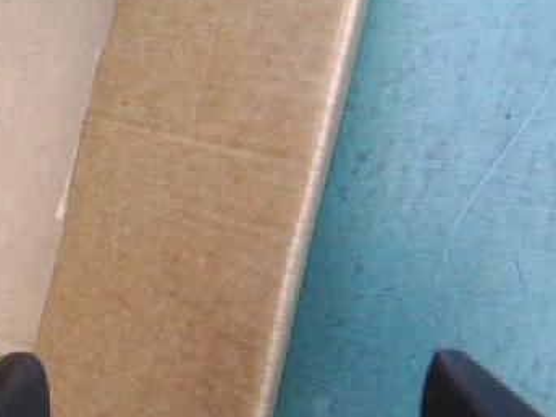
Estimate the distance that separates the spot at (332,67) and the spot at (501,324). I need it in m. About 0.147m
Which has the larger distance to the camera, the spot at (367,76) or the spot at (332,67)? The spot at (367,76)
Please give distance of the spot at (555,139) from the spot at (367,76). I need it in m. About 0.069m
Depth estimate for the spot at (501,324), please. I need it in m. About 0.285m
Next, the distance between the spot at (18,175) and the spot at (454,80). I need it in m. About 0.169m
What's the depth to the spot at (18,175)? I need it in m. About 0.307m
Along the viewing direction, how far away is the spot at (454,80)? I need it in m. About 0.293m
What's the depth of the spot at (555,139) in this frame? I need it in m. About 0.288m
